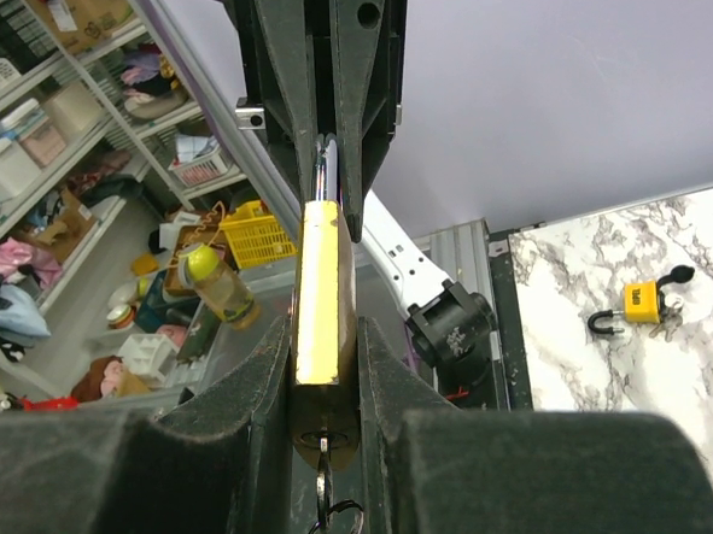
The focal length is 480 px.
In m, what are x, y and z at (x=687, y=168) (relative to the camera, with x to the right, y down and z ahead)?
(0.477, -0.143, 0.680)

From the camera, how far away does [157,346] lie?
1910 mm

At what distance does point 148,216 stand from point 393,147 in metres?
2.452

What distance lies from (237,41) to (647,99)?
1.798 ft

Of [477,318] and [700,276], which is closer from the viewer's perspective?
[477,318]

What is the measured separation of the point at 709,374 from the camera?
1.593 feet

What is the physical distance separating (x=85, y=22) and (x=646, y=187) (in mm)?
2109

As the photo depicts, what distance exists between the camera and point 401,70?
21.0 cm

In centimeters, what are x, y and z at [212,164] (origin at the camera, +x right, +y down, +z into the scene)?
(-70.0, -50.0, 229.5)

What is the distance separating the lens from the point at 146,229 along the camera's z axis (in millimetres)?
2796

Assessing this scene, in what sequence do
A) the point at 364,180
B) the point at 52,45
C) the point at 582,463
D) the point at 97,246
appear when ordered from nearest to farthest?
the point at 582,463
the point at 364,180
the point at 52,45
the point at 97,246

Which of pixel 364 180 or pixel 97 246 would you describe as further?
pixel 97 246

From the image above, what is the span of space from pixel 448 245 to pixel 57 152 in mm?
2009

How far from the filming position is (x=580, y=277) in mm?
636

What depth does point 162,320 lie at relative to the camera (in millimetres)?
2185

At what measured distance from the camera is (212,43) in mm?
624

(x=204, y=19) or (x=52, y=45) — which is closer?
(x=204, y=19)

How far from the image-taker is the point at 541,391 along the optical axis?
549mm

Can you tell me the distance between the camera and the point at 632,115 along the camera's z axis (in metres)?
0.639

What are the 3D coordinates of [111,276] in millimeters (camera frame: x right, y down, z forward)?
(-1325, 52, 2532)

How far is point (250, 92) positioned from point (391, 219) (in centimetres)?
32.7

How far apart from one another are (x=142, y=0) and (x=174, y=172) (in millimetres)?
1913

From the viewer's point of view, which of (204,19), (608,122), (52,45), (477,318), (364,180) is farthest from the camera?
(52,45)
